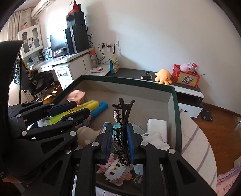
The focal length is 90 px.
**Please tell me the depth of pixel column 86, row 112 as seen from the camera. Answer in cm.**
14 cm

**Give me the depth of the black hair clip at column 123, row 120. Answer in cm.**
12 cm

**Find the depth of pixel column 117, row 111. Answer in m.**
0.13 m

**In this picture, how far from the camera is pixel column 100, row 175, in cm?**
11 cm

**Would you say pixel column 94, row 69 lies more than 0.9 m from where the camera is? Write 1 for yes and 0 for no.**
1

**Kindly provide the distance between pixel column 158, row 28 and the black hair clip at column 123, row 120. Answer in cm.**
118 cm

